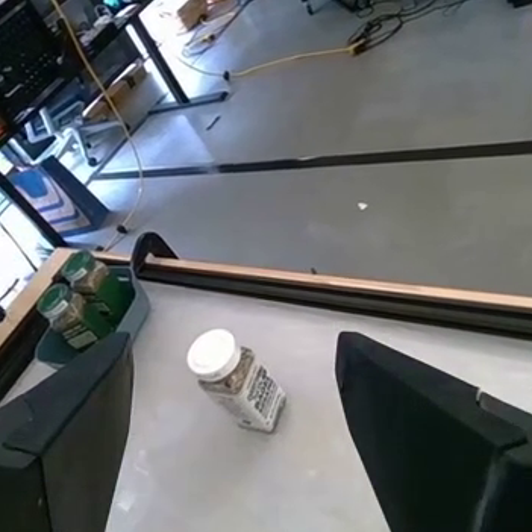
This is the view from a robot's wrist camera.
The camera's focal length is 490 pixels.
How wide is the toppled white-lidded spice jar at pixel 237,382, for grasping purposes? 0.048 metres
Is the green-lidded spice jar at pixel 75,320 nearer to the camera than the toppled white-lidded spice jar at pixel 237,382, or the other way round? the toppled white-lidded spice jar
